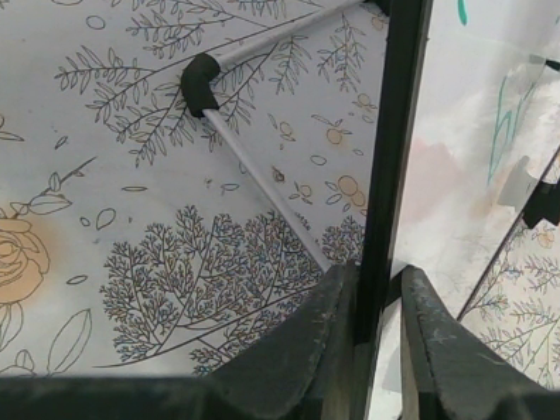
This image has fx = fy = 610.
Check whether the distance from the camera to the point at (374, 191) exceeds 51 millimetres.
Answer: Yes.
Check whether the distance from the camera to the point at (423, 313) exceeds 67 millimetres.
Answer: Yes.
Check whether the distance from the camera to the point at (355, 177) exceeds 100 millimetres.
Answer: Yes.
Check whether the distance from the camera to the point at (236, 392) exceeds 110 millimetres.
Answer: No.
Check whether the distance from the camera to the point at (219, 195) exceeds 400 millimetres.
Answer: No.
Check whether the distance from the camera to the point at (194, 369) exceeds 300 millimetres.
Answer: No.
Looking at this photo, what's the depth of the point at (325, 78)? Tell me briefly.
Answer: From the lens, the point at (325, 78) is about 286 millimetres away.
